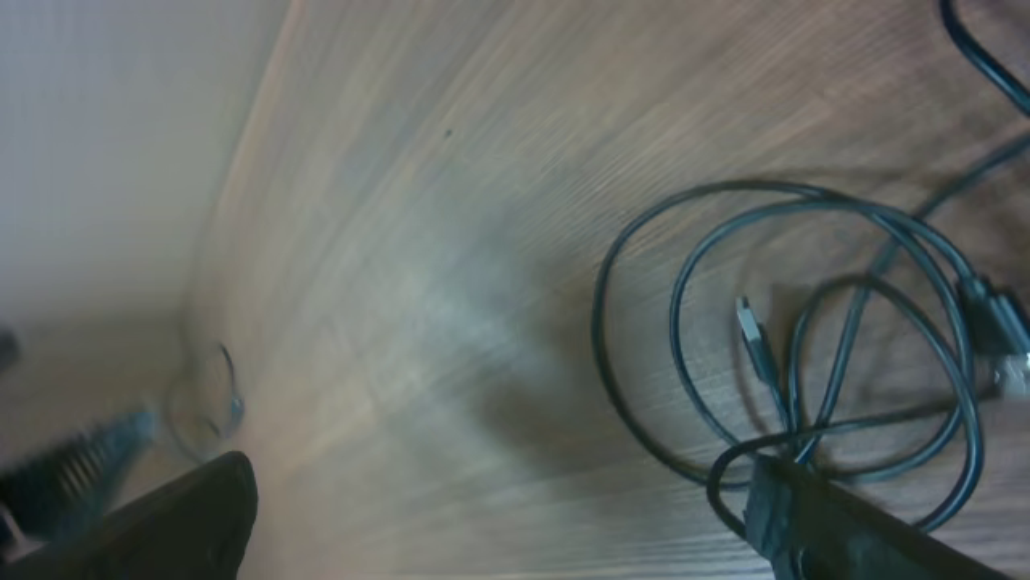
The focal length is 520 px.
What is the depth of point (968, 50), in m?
0.145
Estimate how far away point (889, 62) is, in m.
0.158
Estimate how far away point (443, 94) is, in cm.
32.1
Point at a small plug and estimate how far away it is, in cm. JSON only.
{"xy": [752, 331], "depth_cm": 18.0}
